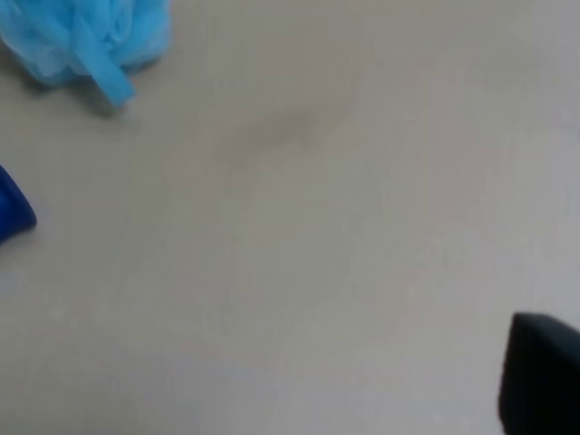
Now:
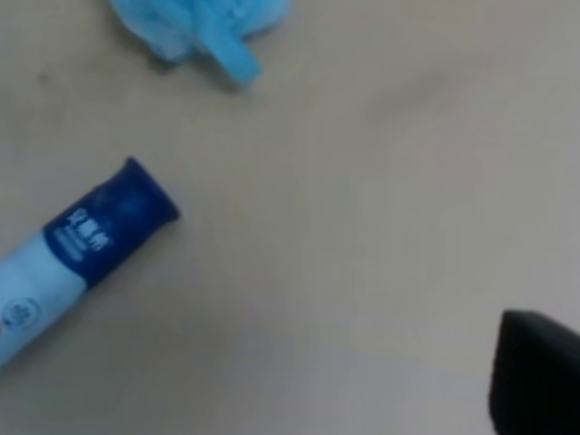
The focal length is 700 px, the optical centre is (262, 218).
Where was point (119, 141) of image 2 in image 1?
out of view
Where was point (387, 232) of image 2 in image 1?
[246, 251]
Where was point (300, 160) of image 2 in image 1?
[167, 182]
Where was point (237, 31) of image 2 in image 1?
[115, 57]
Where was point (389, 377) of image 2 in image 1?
[238, 386]
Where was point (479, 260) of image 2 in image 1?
[332, 279]
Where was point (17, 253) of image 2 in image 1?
out of view
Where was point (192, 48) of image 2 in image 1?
[69, 68]
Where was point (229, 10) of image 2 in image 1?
[108, 34]
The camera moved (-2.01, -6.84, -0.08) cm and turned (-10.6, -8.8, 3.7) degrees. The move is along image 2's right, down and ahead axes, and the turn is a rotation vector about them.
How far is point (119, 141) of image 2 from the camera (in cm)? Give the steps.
In image 1: out of view, so can't triangulate
Depth ≈ 47.8 cm
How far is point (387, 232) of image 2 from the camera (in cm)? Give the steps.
In image 1: (246, 251)
Lens distortion: small
Corrected for the turn = (246, 251) rotated by (10.6, 8.8, -3.7) degrees = (353, 118)
Parallax in y = 118 - 232 = -114 px
Pixels from centre = 118 - 218 = -100 px
Depth = (focal length × move down - pixels from centre × move ahead) / parallax = (700 × (-6.84) - (-100) × (-0.08)) / (-114) = (-4788 - 8) / (-114) = -4796 / (-114) = 42.1 cm
